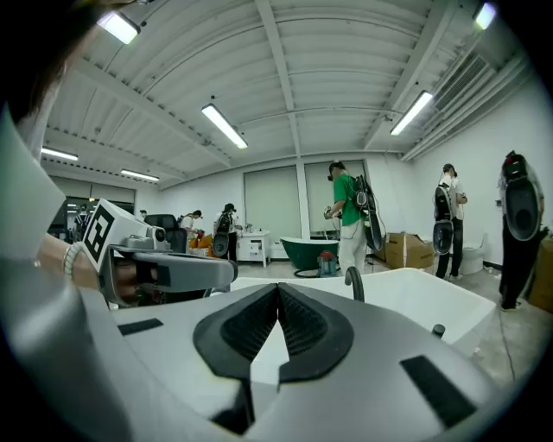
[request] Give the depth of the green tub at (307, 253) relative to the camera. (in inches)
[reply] approximately 101.9in
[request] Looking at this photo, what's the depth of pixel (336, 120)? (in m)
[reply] approximately 2.095m
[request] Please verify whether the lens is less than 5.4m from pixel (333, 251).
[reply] yes
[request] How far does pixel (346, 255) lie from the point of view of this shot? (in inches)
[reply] approximately 53.6in
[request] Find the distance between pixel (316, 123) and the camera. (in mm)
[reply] approximately 2247mm
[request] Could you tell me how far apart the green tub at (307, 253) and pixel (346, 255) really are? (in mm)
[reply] approximately 1271mm
